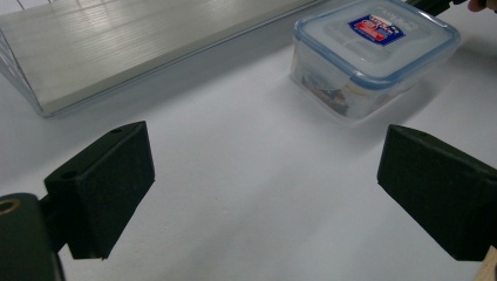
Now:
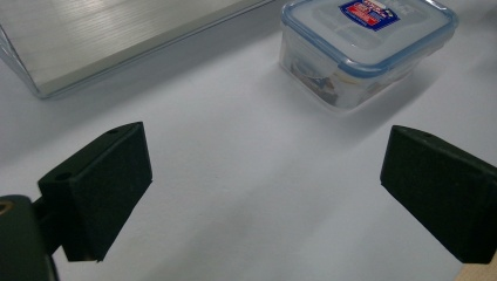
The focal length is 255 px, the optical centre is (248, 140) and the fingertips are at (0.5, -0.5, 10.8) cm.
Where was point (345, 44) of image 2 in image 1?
[355, 58]
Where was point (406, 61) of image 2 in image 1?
[413, 74]
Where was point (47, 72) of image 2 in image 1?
[52, 91]
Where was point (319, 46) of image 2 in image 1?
[331, 59]
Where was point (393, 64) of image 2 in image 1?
[401, 77]
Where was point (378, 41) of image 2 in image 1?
[386, 55]
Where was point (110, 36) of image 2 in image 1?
[114, 56]
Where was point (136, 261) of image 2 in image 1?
out of view
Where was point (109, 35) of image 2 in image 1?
[113, 55]
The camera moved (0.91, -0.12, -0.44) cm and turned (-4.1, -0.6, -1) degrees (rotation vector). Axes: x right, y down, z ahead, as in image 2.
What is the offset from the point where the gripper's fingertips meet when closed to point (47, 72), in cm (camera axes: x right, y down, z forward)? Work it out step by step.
Match in image 1: (52, 91)
Lens distortion: small
With the camera's turn undone = (52, 91) rotated by (4.1, 0.6, 1) degrees = (54, 69)
Parallax in x = 54 - 47 = 7 px, too small to triangulate
Estimated depth ≈ 19.3 cm
Right of the camera ≈ -15.4 cm
Down from the camera ≈ -5.3 cm
From the fingertips = (right, down, depth) - fingertips = (-15.4, -5.3, 19.3) - (0.5, -0.5, 10.8) = (-15.9, -4.8, 8.5) cm
Between the fingers? no
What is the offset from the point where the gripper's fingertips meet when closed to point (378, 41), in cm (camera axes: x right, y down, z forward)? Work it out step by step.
Match in image 1: (386, 55)
Lens distortion: small
With the camera's turn undone = (386, 55) rotated by (4.1, 0.6, 1) degrees = (395, 36)
Parallax in x = 395 - 378 = 17 px
Pixels from centre = 395 - 248 = 147 px
Depth = (focal length × move right - pixels from centre × move ahead) / parallax = (255 × 0.91 - 147 × (-0.44)) / 17 = (232.05 - (-64.68)) / 17 = 296.73 / 17 = 17.5 cm
Right of the camera = (x - centre x) × depth / focal length = (378 - 248) × 17.5 / 255 = 8.9 cm
Down from the camera = (y - centre y) × depth / focal length = (41 - 140) × 17.5 / 255 = -6.8 cm
From the fingertips = (right, down, depth) - fingertips = (8.9, -6.8, 17.5) - (0.5, -0.5, 10.8) = (8.4, -6.3, 6.7) cm
Between the fingers? no
